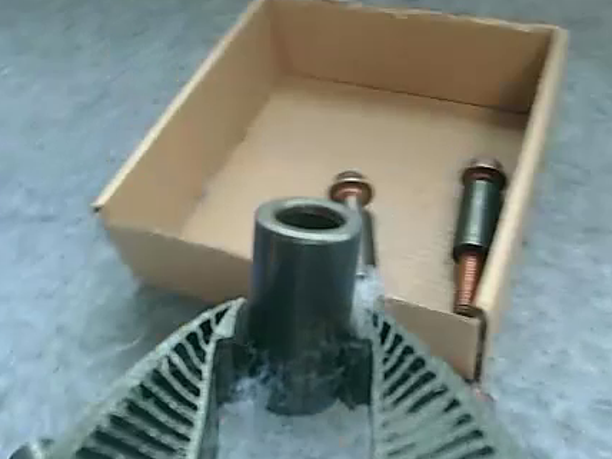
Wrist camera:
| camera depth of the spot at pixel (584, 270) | 25.5 centimeters. |
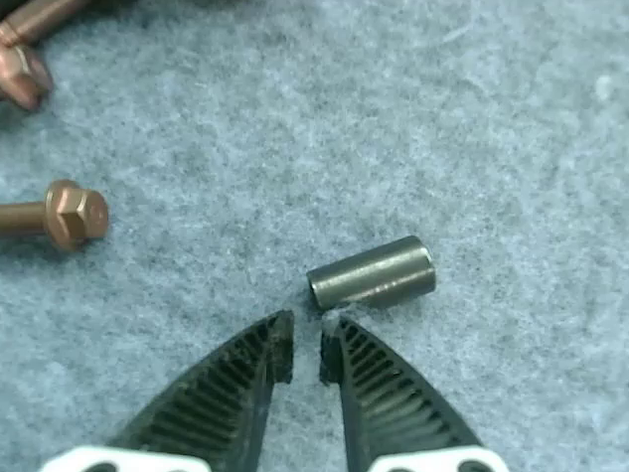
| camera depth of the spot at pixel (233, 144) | 14.2 centimeters. |
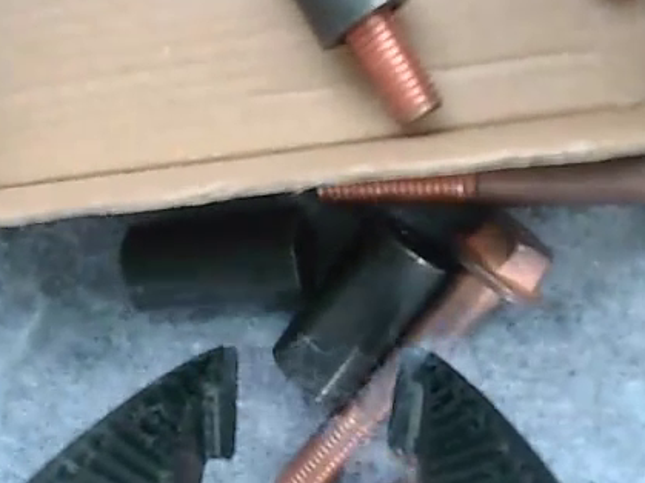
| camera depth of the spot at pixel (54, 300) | 15.0 centimeters. |
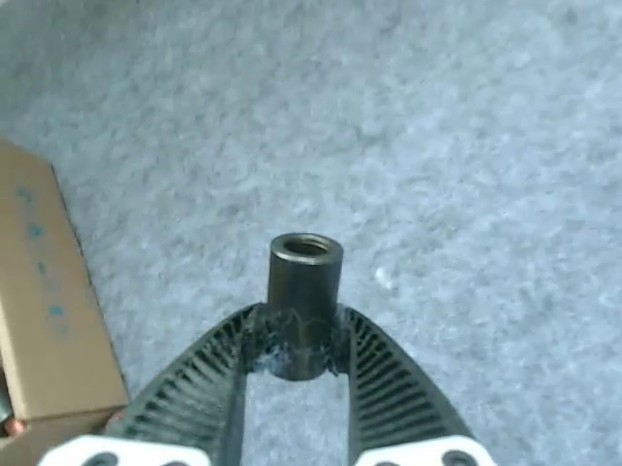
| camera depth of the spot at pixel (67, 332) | 19.1 centimeters. |
